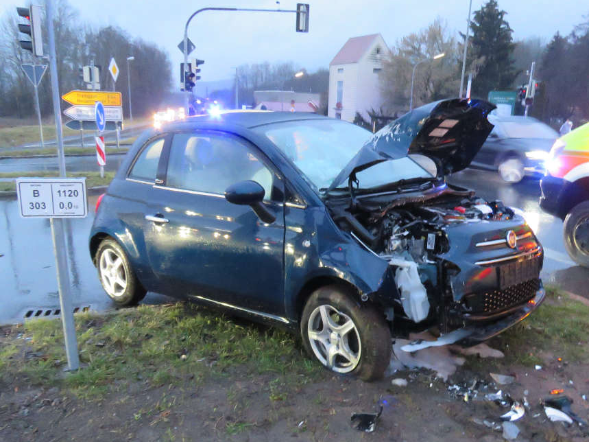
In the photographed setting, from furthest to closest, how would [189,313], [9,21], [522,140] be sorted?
[9,21] → [522,140] → [189,313]

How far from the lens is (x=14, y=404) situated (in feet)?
10.7

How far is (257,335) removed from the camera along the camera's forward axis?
419cm

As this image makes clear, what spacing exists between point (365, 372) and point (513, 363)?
3.83 feet

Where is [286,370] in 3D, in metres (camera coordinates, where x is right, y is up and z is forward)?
(-0.06, -1.06, 3.58)

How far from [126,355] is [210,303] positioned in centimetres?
75

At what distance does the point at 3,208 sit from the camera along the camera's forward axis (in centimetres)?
1092

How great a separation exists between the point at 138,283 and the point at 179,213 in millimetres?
1106

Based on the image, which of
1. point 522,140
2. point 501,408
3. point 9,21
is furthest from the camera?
point 9,21

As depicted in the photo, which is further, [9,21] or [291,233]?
[9,21]

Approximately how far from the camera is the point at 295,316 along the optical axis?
3.67 m

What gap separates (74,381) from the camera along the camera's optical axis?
3465 mm

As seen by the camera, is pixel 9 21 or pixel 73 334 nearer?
pixel 73 334

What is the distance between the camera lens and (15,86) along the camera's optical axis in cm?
5717

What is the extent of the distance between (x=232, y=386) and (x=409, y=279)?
137 cm

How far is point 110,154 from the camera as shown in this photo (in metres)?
23.8

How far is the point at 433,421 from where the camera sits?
297 centimetres

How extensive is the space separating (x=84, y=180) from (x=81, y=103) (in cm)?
1198

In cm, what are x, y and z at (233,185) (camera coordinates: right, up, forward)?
(-43, 25, 356)

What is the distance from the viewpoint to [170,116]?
2241cm

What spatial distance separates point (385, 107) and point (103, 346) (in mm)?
56895

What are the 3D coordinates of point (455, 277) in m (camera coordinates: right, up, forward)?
(1.03, -0.36, 3.24)

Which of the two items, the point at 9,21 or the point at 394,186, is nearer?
the point at 394,186
